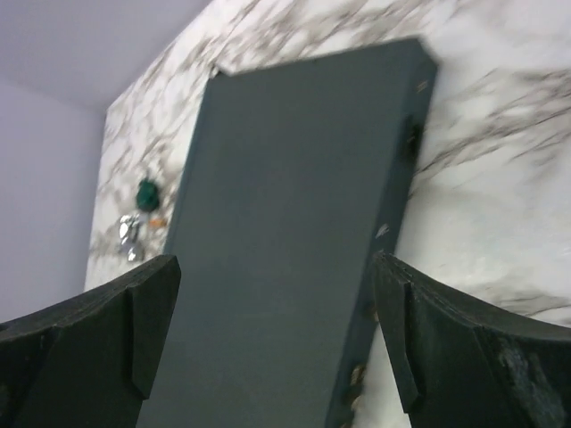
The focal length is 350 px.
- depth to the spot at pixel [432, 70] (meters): 0.268
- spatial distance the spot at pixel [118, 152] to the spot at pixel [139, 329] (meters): 0.735
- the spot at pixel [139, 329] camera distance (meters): 0.109
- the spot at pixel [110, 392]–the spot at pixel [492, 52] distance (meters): 0.305
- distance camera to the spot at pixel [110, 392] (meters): 0.092
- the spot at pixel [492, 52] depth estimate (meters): 0.254
